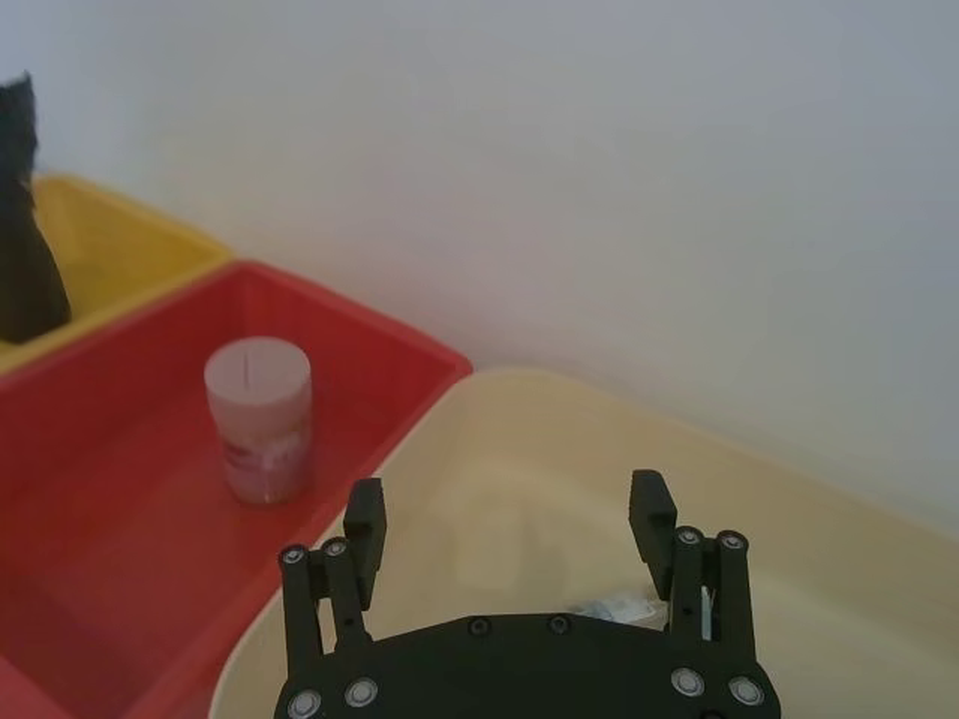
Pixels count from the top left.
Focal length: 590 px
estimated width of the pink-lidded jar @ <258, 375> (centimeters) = 4.5
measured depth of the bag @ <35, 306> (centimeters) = 37.3
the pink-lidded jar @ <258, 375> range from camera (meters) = 0.287
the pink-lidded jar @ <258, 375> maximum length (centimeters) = 8.9
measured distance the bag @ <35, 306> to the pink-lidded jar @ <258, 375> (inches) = 7.9
